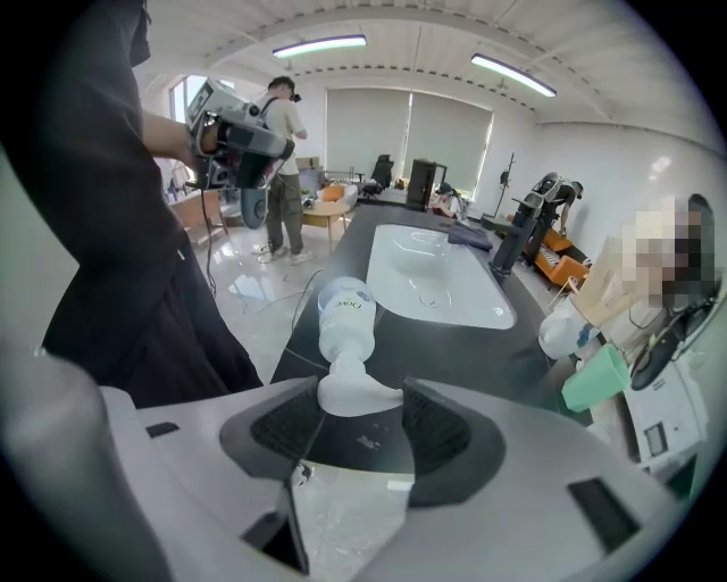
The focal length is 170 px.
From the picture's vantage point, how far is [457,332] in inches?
8.94

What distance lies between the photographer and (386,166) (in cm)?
306.1

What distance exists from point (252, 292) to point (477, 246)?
1557 millimetres

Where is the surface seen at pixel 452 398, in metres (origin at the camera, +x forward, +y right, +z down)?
(0.071, 0.044, 0.052)

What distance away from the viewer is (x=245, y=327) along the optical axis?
1.05m

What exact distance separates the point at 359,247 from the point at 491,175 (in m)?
4.34

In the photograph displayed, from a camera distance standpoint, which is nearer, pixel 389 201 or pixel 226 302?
pixel 226 302

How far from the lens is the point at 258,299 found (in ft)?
4.15

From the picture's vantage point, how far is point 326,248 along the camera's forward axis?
1.92m

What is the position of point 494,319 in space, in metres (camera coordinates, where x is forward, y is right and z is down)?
(0.266, 0.240, 0.050)

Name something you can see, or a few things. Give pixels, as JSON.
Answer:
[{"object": "bottle", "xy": [345, 319]}]

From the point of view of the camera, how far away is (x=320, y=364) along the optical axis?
180 millimetres

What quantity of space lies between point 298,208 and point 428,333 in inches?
61.05

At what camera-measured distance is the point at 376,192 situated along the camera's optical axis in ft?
10.46

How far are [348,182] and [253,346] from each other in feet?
11.31

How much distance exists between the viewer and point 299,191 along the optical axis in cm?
129.6

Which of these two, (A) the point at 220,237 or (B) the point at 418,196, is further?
(B) the point at 418,196
